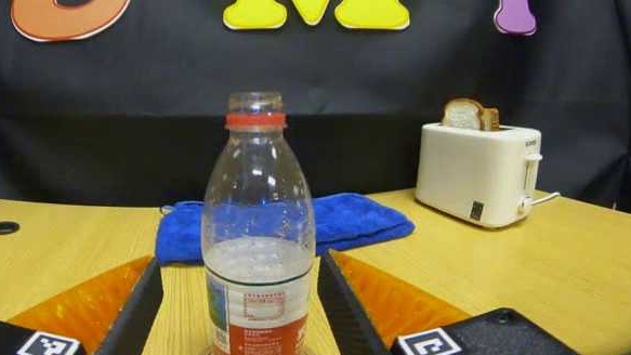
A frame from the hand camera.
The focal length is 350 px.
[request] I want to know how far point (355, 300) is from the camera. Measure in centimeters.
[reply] About 12.4 centimetres
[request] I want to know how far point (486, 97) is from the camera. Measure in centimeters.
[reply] About 65.8 centimetres
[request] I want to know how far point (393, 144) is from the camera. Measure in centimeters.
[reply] About 62.3 centimetres
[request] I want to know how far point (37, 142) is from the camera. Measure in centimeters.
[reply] About 44.6 centimetres
